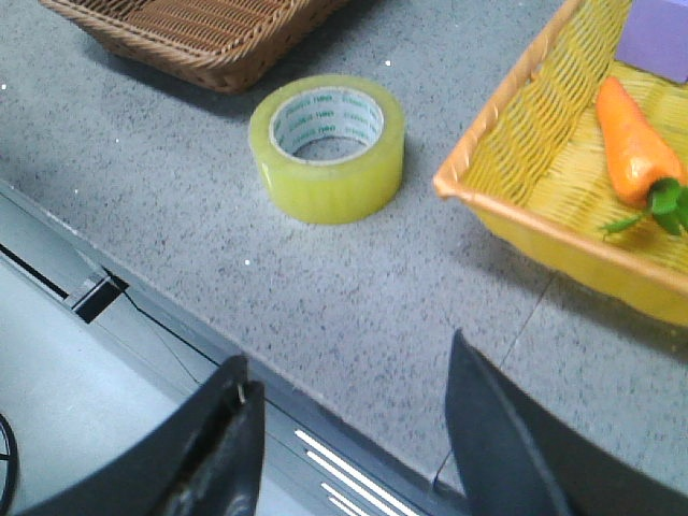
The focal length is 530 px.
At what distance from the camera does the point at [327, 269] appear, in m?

I'd say 0.362m.

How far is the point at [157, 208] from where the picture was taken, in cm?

I'd say 40.7cm.

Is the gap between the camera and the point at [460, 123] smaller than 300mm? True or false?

False

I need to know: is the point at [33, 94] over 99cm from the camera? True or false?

False

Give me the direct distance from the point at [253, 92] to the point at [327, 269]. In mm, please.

Approximately 206mm.

